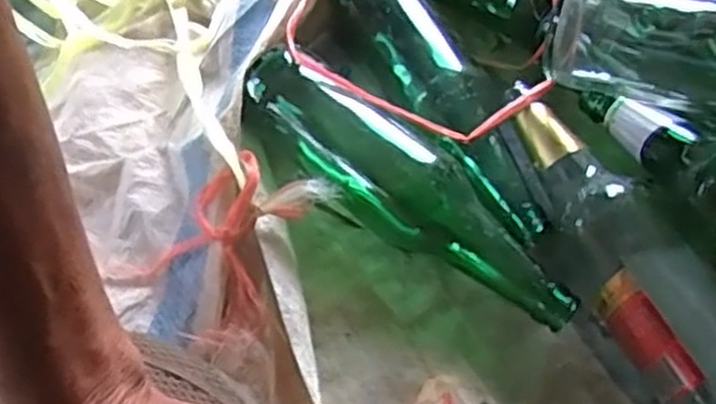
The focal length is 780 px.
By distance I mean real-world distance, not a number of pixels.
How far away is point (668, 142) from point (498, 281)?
0.134 metres

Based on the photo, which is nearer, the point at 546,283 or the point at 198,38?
the point at 546,283

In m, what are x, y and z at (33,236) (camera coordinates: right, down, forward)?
(-0.126, 0.013, 0.310)

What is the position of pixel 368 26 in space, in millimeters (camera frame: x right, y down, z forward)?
(8, -131, 583)

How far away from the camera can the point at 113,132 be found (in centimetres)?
58.6

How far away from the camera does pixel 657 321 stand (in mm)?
420

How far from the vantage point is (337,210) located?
54.0 centimetres

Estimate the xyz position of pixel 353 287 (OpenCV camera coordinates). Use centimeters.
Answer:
(-0.2, 5.4, 50.0)

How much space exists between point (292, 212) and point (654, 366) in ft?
0.763

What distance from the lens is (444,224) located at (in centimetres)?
51.0

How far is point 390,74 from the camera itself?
0.587m

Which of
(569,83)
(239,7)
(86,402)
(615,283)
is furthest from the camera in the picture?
(239,7)

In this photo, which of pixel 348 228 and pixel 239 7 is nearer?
pixel 348 228

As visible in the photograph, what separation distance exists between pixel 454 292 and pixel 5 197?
0.941 feet

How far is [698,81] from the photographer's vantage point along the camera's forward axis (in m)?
0.493

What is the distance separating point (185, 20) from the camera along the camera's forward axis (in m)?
0.641

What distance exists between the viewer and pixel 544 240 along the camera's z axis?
1.591ft

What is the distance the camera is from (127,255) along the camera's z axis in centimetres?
53.0

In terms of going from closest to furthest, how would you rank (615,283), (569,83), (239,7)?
(615,283) → (569,83) → (239,7)

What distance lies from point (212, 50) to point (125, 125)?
86 millimetres

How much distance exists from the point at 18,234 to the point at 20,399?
7.2cm

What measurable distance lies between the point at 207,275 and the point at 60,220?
18.5 centimetres
